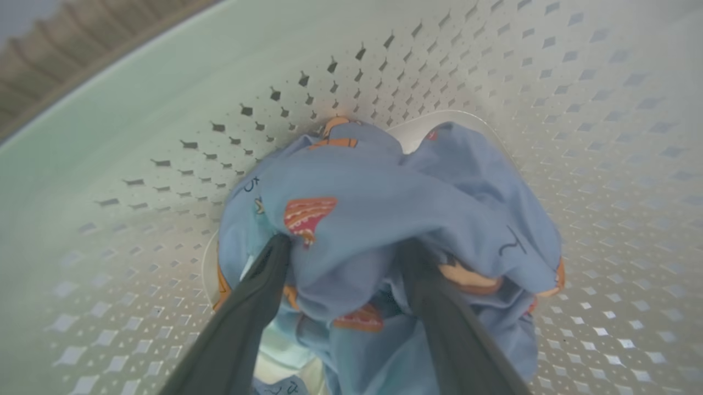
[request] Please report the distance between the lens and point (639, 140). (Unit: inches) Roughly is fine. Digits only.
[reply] 7
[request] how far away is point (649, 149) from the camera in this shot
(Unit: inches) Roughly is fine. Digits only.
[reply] 7
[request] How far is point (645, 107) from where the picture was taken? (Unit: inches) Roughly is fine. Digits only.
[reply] 7
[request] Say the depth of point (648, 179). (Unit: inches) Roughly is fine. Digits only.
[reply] 7
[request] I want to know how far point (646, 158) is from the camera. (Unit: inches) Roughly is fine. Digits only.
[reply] 7
